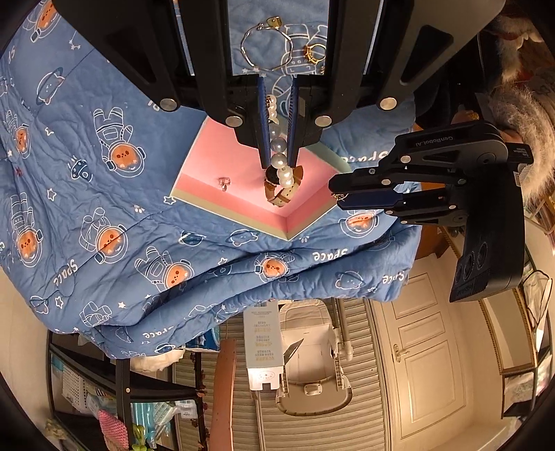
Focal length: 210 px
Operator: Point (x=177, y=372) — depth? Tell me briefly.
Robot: Roughly 131.6 centimeters.
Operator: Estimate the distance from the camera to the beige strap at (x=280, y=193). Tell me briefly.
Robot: The depth is 25.3 centimeters.
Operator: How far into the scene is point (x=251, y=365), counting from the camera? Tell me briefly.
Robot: Looks like 51.7 centimeters.
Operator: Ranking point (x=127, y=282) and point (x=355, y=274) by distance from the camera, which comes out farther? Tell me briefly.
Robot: I'd go with point (x=355, y=274).
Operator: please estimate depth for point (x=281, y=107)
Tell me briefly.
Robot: Roughly 22.0 centimeters from the viewpoint.
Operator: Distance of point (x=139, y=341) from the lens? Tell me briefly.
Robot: Roughly 34.1 centimeters.
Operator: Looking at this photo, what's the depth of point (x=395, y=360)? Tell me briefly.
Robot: 146.3 centimeters, roughly.
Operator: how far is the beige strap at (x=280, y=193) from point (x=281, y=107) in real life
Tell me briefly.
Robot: About 10.3 centimeters, straight-line.
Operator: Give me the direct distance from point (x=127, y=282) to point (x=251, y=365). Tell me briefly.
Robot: Estimated: 43.8 centimeters.
